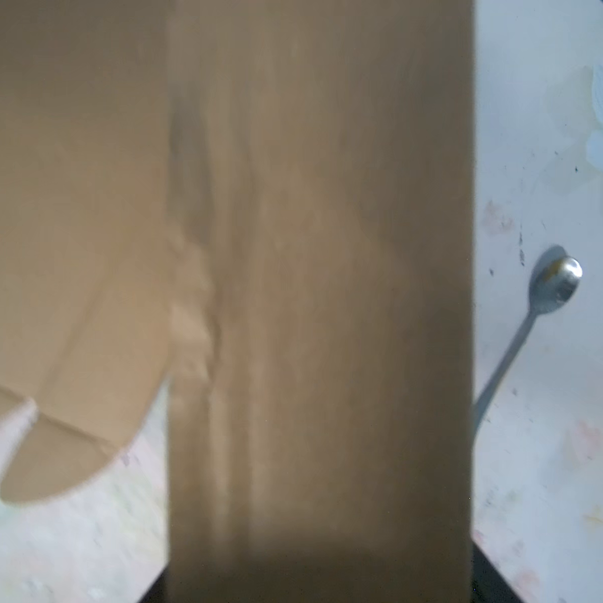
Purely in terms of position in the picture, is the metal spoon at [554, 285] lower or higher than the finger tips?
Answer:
Higher.
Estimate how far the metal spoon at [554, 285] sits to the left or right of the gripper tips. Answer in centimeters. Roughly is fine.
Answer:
right: 19
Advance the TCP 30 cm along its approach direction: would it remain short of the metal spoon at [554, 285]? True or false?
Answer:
False.
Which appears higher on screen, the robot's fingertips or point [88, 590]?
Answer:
The robot's fingertips.
